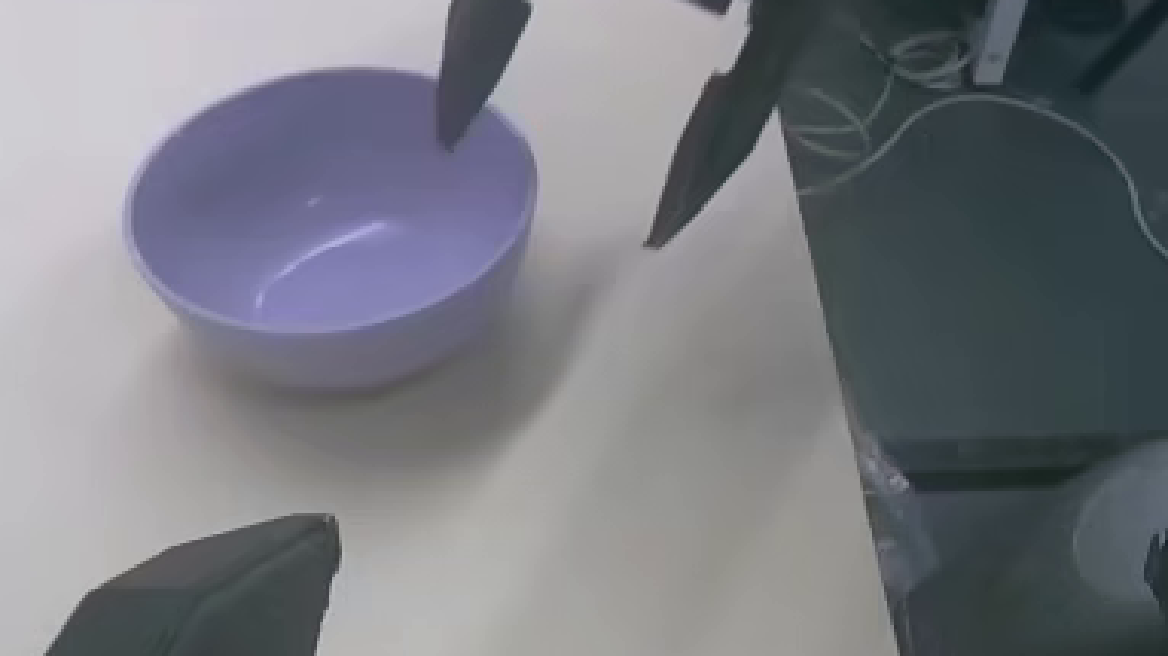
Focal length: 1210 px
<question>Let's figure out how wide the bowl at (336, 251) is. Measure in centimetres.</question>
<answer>12.4</answer>
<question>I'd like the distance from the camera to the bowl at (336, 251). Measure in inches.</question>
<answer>16.4</answer>
